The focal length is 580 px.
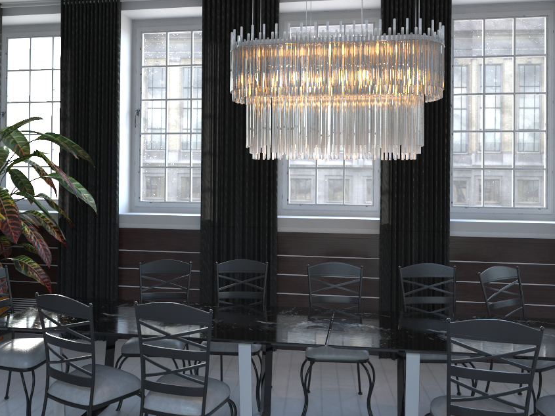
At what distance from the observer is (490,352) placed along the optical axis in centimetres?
300

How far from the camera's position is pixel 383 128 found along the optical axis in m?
3.28

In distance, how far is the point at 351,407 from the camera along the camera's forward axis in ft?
13.4

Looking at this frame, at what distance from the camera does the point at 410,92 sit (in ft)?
10.8

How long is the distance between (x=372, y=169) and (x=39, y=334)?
3661 millimetres

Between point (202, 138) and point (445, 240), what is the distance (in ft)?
7.72

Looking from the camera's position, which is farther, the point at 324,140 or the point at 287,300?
the point at 287,300

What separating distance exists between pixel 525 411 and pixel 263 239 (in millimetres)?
3004

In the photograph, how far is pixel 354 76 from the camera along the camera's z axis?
3.22 metres

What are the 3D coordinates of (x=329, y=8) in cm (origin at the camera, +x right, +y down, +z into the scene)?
(49, -190, 545)

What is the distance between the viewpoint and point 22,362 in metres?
3.63

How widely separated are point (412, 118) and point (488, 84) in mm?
2428

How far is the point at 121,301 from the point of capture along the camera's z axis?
13.4 ft

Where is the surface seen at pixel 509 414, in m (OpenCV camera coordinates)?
(1.03, 0.92, 2.67)

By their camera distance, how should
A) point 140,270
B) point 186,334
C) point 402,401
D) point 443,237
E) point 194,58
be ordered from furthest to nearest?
point 194,58, point 443,237, point 140,270, point 402,401, point 186,334

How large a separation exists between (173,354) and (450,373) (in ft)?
4.32

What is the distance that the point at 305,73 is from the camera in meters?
3.26

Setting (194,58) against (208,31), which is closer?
(208,31)

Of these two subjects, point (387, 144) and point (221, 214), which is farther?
point (221, 214)

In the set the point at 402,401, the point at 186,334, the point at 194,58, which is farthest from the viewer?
the point at 194,58

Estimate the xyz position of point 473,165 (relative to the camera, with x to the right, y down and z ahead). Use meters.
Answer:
(1.81, -0.39, 5.41)

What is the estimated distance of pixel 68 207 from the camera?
18.5ft

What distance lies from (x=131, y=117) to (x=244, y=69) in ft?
9.52
